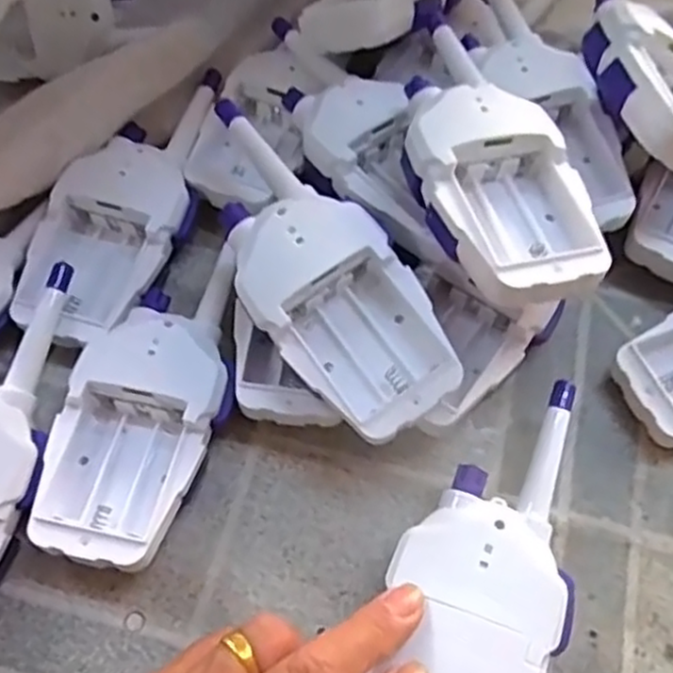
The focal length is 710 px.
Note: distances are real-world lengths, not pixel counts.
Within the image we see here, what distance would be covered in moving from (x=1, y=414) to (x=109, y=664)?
0.11 metres

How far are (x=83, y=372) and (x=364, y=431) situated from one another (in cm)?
12.3

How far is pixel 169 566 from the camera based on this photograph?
0.955 ft

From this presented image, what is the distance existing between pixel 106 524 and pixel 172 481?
30mm

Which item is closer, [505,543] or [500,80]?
[505,543]

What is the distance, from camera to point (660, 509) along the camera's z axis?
0.30 meters

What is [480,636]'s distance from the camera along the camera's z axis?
250mm

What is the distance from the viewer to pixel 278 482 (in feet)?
1.02

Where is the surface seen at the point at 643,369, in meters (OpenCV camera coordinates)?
(0.136, 0.015, 0.314)

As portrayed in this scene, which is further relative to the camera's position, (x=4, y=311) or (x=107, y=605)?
(x=4, y=311)

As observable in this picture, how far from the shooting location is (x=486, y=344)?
0.33 meters

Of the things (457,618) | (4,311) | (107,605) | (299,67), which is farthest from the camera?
(299,67)

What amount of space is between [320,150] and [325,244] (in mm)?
61

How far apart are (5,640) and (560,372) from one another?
0.860 feet

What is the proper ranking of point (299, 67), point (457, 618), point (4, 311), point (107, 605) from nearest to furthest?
point (457, 618)
point (107, 605)
point (4, 311)
point (299, 67)

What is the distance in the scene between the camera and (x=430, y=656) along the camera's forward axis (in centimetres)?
24.8

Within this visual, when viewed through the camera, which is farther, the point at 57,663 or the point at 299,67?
the point at 299,67

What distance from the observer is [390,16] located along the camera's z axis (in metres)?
0.33

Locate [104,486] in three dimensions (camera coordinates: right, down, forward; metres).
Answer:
(-0.094, 0.061, 0.288)

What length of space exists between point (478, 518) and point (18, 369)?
0.20m

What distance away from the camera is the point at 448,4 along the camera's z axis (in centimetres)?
36.0

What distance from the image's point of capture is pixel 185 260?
357 mm

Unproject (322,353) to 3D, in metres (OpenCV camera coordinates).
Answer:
(-0.006, 0.007, 0.293)
